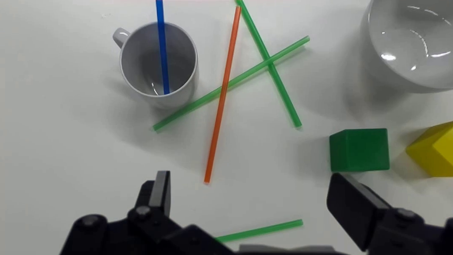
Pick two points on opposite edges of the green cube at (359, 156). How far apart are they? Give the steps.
Physical size ≈ 5.1 cm
Edges: (358, 129), (360, 171)
Size in pixels = √((360 - 358)² + (171 - 129)²) = 42 px
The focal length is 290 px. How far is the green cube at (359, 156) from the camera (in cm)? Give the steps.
Distance = focal length × physical size / size in pixels = 290 × 5.1 / 42 = 35.2 cm
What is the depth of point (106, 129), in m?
0.44
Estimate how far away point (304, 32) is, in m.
0.42
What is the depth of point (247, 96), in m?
0.42
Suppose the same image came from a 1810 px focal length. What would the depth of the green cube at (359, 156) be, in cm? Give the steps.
Distance = focal length × physical size / size in pixels = 1810 × 5.1 / 42 = 219.8 cm
